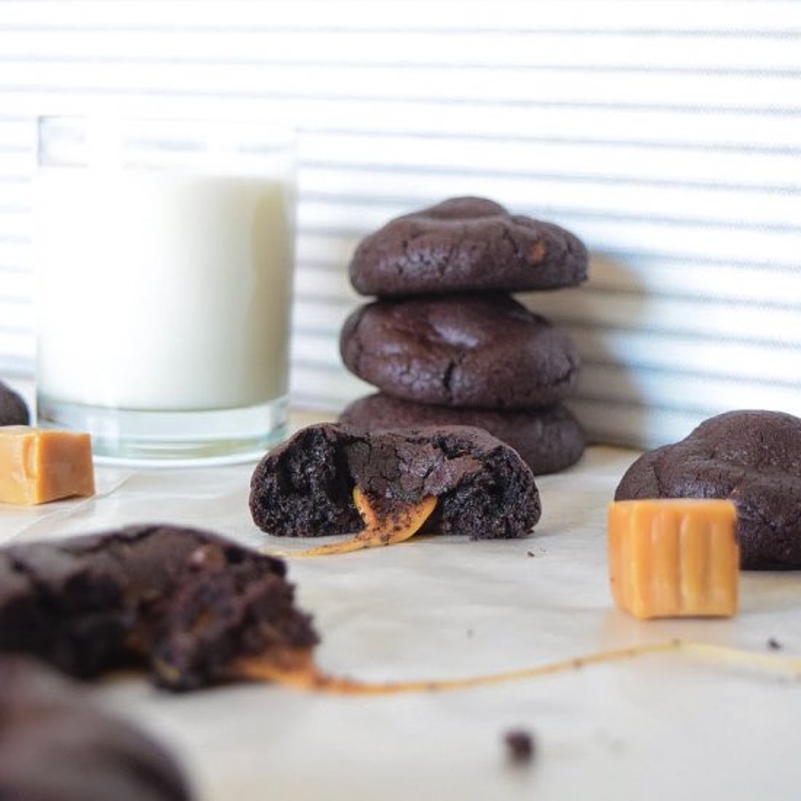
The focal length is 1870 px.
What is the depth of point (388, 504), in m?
0.41
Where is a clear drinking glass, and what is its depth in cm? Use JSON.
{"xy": [163, 286], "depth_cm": 45.4}
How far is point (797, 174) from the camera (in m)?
0.46
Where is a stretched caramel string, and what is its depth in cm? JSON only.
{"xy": [375, 527], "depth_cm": 40.5}
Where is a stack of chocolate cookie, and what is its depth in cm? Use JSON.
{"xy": [465, 326], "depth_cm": 46.1}
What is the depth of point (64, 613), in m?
0.32
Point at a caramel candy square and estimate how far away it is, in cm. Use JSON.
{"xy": [673, 557], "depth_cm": 35.3}
